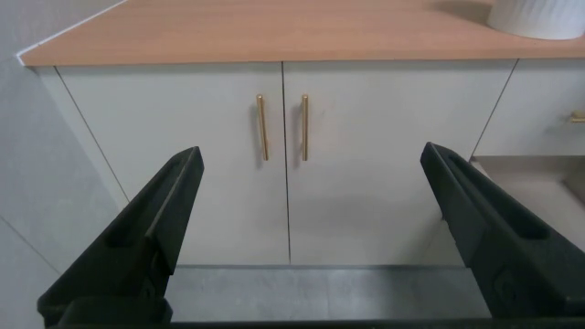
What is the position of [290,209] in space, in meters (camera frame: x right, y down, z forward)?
(-0.001, 0.101, 0.758)

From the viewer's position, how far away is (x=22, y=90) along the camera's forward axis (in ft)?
1.662

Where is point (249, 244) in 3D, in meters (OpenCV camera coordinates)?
(-0.119, 0.215, 0.861)

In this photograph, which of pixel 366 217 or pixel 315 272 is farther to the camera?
pixel 315 272

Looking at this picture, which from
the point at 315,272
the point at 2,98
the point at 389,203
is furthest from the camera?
the point at 315,272

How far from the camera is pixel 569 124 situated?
0.578 meters

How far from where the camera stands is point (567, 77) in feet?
1.682

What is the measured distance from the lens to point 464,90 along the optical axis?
1.737 feet

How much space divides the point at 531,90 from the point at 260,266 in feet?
2.873

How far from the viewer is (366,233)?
82.1 centimetres

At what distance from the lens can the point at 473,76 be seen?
0.509 metres

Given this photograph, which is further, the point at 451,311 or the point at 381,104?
the point at 451,311

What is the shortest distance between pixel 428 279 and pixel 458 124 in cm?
63.7

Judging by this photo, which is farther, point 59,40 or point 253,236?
point 253,236

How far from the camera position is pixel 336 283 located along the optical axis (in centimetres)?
99.1

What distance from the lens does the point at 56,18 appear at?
56.8 cm

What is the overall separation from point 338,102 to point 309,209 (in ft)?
1.012

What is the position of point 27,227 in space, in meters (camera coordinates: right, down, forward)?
(-0.465, 0.100, 0.519)

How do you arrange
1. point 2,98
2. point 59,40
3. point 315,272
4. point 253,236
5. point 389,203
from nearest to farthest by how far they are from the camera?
point 2,98, point 59,40, point 389,203, point 253,236, point 315,272

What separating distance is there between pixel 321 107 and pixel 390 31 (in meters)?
0.205

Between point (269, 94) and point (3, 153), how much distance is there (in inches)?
17.62

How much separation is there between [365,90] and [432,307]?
773 millimetres

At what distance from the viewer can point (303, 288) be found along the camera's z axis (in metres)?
0.982
